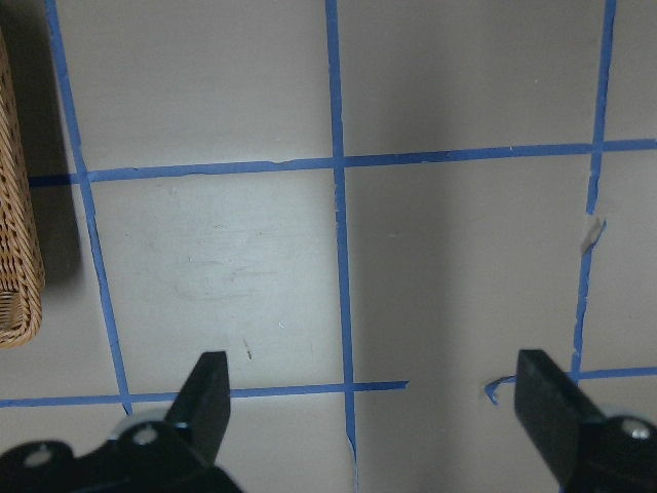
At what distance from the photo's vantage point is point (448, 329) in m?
0.492

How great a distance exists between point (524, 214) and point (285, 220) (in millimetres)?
228

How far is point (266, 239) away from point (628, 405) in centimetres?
42.7

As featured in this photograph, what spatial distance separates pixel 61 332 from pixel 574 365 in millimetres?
533

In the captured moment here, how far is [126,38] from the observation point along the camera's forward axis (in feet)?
1.362

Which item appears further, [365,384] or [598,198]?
[365,384]

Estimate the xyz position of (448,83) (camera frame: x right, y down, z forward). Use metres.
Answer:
(0.099, -0.144, 0.428)

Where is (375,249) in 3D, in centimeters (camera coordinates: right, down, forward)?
(3.7, 0.4, 46.8)

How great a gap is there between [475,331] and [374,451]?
177mm

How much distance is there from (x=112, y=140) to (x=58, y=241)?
0.380ft

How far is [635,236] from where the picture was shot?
0.468 metres

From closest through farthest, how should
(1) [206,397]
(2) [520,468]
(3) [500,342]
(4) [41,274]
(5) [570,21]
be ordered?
(1) [206,397] → (5) [570,21] → (4) [41,274] → (3) [500,342] → (2) [520,468]

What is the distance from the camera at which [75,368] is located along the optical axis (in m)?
0.500

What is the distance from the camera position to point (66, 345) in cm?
49.3

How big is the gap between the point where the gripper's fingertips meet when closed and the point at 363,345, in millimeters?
343

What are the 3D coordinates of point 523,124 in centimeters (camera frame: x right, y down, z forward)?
(17.0, -11.0, 43.9)

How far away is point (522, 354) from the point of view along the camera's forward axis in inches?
5.56

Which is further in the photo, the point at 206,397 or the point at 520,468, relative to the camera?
the point at 520,468

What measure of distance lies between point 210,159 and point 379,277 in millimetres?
196

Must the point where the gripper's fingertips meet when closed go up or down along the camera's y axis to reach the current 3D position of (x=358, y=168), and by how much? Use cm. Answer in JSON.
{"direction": "up", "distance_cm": 10.9}

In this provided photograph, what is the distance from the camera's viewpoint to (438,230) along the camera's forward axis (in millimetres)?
464

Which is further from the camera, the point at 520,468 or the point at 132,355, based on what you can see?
the point at 520,468

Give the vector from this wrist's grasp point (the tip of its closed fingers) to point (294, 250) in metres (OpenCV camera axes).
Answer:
(-0.053, -0.034, 0.309)

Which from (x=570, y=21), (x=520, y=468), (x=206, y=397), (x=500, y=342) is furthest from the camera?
(x=520, y=468)

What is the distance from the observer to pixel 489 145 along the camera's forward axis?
1.454 ft

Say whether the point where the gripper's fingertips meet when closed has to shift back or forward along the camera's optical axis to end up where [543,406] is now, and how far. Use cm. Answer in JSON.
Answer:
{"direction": "back", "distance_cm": 3.4}

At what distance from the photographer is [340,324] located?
48.9cm
